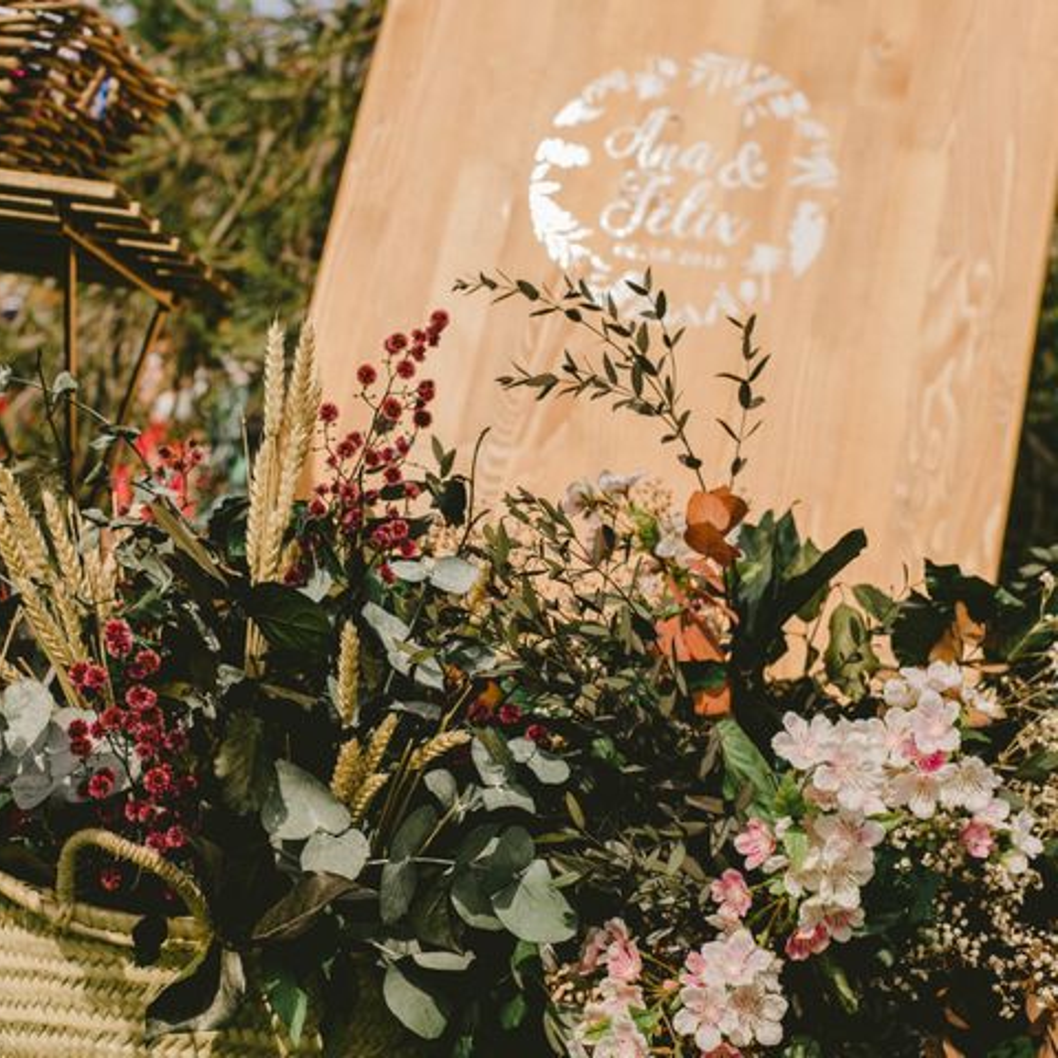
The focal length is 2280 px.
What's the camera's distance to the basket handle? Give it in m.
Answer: around 1.31 m
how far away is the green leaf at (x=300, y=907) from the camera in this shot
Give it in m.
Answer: around 1.32 m
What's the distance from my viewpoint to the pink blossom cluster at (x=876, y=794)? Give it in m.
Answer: around 1.31 m
